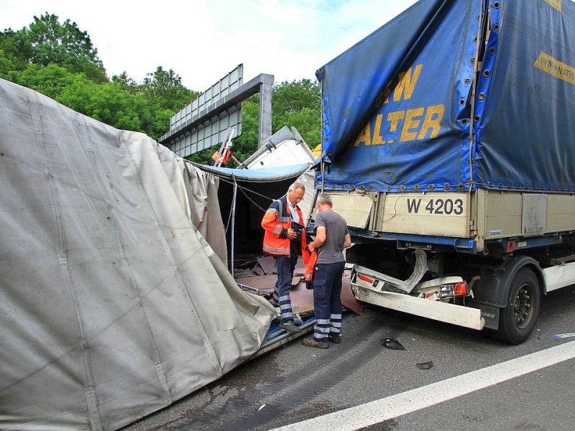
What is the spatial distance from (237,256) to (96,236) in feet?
23.8

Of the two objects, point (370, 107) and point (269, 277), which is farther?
point (269, 277)

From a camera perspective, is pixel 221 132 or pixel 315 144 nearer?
pixel 221 132

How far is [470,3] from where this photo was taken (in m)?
4.41

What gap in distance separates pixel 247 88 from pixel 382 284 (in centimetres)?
1095

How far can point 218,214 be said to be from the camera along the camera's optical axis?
699 cm

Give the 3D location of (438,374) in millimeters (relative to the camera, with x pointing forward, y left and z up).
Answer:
(4109, -1500, -1578)

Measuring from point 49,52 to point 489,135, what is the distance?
150 ft

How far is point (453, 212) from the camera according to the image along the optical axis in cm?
433

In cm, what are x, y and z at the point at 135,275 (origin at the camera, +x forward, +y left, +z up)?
(359, 132, -52)

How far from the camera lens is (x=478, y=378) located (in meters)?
3.99

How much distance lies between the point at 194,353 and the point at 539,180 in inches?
178

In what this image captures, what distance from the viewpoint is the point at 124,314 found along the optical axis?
11.0 ft

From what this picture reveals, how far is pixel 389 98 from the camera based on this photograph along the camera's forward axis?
205 inches

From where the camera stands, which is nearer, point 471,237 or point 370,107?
point 471,237

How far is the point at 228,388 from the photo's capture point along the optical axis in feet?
12.4

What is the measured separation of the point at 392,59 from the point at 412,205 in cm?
179

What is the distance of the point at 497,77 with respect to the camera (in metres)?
4.38

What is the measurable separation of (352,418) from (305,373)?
0.95 metres

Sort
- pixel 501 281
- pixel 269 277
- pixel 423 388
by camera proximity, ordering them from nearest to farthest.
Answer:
pixel 423 388, pixel 501 281, pixel 269 277

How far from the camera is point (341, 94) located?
18.4 feet

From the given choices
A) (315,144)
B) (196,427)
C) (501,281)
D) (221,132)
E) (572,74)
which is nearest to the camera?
(196,427)

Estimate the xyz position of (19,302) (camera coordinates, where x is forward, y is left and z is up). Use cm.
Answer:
(283, 183, -59)
